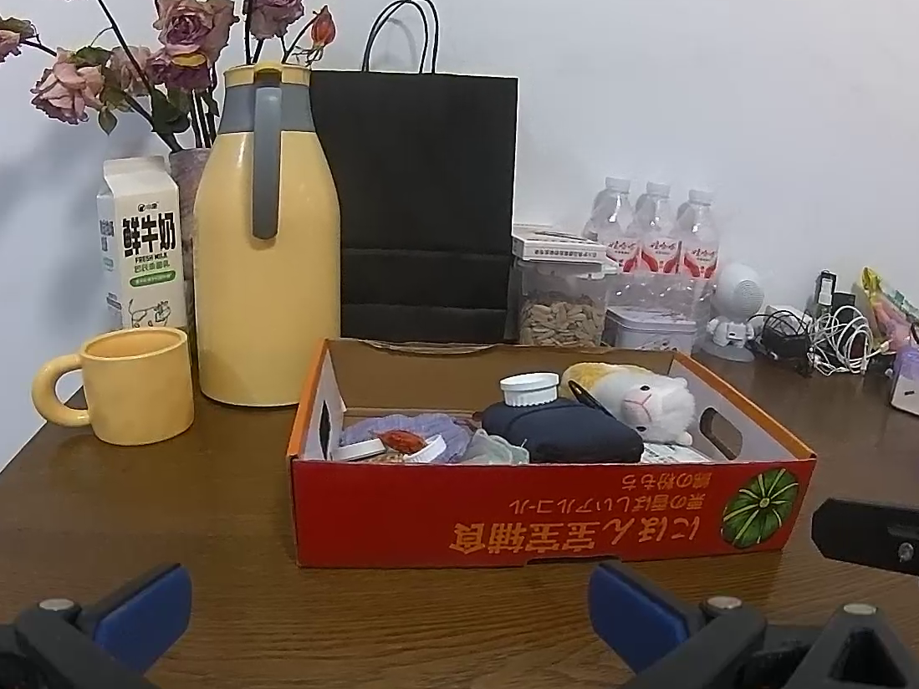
In reality, the yellow thermos jug is 0.13 metres wide.
The nearer to the camera, of the milk carton and the white bottle cap at pixel x=536, y=387, is the white bottle cap.
As for the yellow mug and the black paper bag, the farther away is the black paper bag.
Looking through the camera, the yellow thermos jug is about 0.47 metres away.
